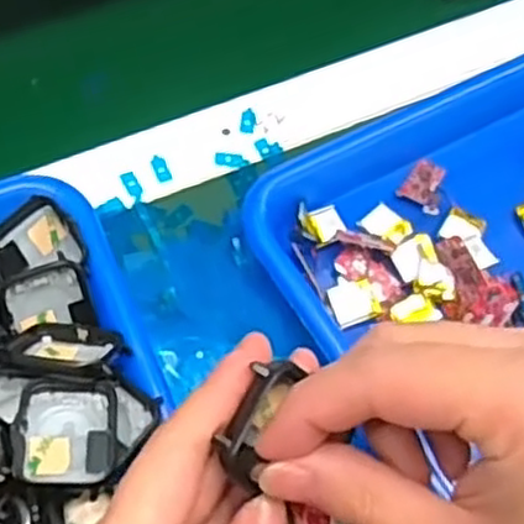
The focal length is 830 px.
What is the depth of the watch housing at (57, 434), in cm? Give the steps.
Opposite edges: (10, 434), (116, 434)
Physical size ≈ 4.1 cm
Size in the image = 116 − 10 = 106 px
Depth = focal length × physical size / size in the image = 830 × 4.1 / 106 = 32.1 cm
